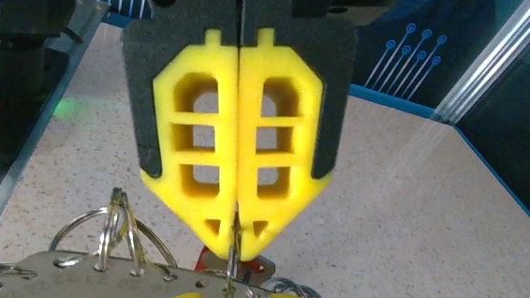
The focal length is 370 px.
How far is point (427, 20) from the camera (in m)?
0.680
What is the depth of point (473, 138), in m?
0.755
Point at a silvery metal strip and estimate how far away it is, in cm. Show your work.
Location: (512, 39)
Edges: (478, 55), (501, 74)
Apparent size = √((501 − 478)² + (74 − 55)²) = 30 px
Actual size ≈ 5.6 cm
Distance from the camera = focal length × actual size ÷ apparent size = 370 × 5.6 ÷ 30 = 69.1 cm
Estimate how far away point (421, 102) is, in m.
0.806
